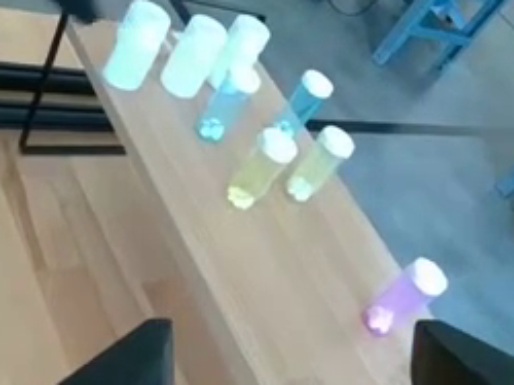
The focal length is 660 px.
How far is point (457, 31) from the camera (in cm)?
372.2
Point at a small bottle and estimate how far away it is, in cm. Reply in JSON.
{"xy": [272, 153], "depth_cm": 44.9}
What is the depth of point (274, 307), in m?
0.439
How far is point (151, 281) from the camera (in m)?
0.604
